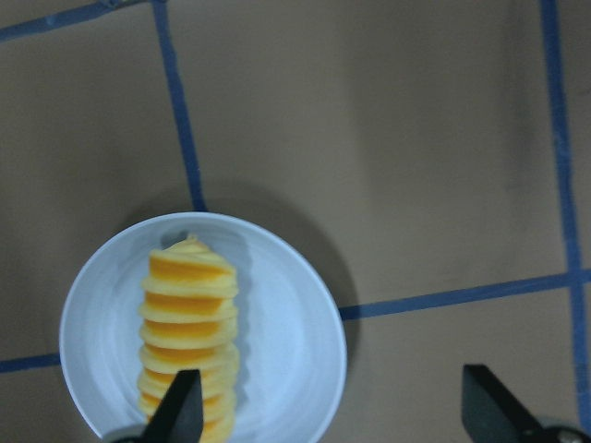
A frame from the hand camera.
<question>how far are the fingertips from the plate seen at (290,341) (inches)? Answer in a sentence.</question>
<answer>Right now, the plate is 6.2 inches from the gripper tips.</answer>
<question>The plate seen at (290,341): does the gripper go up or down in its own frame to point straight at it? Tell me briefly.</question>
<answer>It's down in the gripper's frame.</answer>
